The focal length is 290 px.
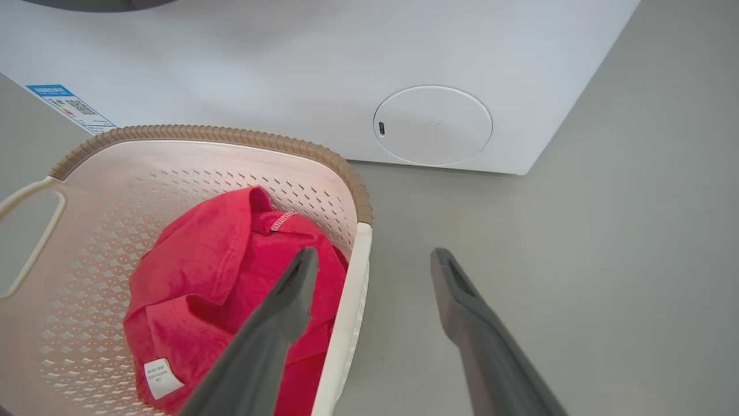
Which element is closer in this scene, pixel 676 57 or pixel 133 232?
pixel 133 232

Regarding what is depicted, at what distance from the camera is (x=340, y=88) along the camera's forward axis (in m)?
0.289

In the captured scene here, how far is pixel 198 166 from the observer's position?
276mm

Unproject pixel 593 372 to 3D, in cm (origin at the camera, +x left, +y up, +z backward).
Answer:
(-22.8, -14.5, -28.0)

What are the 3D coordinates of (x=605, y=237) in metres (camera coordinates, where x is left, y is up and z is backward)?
(-0.280, -0.008, -0.329)

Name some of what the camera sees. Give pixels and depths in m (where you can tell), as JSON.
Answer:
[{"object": "round cover", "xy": [433, 123], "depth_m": 0.322}, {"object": "handle", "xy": [349, 289]}]

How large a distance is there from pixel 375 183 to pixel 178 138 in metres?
0.226

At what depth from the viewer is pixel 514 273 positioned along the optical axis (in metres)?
0.327

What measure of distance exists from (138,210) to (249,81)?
0.180 meters

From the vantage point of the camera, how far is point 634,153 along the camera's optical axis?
1.195 ft

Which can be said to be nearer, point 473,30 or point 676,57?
point 473,30

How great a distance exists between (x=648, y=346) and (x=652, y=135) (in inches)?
11.13

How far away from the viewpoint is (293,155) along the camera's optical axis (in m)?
0.244

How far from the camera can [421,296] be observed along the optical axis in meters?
0.330

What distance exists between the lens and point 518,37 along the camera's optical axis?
219 mm

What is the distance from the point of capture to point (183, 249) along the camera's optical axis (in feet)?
0.860

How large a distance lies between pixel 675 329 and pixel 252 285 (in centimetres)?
43.1

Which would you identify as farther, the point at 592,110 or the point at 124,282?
the point at 592,110
